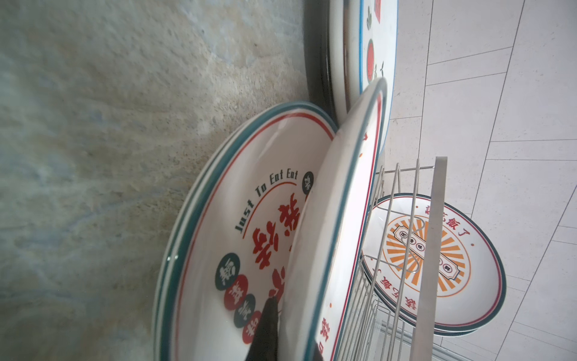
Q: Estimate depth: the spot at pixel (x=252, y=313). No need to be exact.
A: 0.13 m.
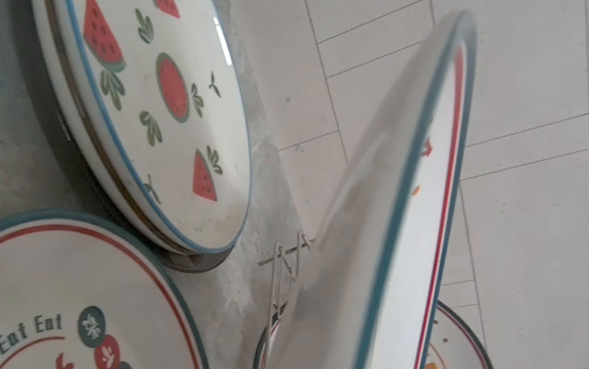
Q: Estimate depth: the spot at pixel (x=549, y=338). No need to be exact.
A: 0.68 m.
